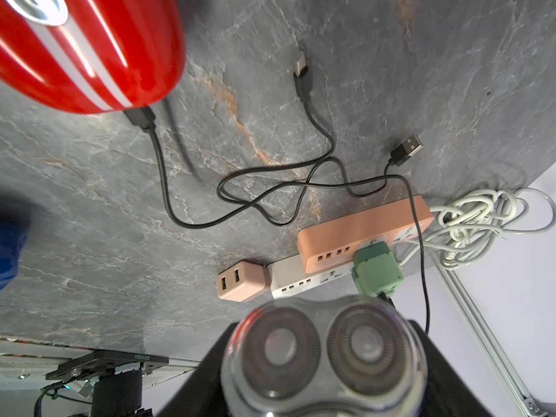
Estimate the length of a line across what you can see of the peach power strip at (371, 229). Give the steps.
Physical size ≈ 13.4 cm
Opposite edges: (299, 254), (412, 216)
Apparent size = √((412 - 299)² + (254 - 216)²) = 119 px
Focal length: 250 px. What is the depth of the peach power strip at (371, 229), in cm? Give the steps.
Depth = focal length × physical size / apparent size = 250 × 13.4 / 119 = 28.2 cm
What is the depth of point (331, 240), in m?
0.264
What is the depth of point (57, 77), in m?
0.072
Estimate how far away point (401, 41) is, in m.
0.139
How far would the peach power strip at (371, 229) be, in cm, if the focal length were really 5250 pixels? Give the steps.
Depth = focal length × physical size / apparent size = 5250 × 13.4 / 119 = 591.2 cm
